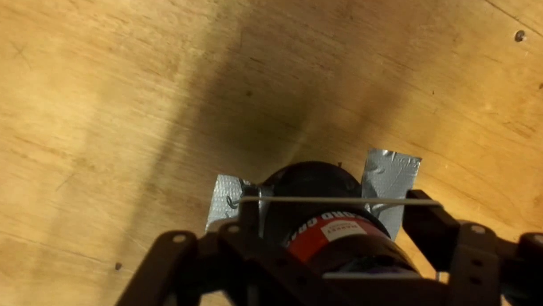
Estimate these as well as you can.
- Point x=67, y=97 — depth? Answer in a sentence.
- The depth is 0.226 metres.
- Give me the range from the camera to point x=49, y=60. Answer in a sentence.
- Its depth is about 0.219 metres.
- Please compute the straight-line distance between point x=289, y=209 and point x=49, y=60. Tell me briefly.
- Looks like 0.190 metres.
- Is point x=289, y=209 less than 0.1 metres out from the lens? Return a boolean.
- false
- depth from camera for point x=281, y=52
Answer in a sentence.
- That's 0.240 metres.
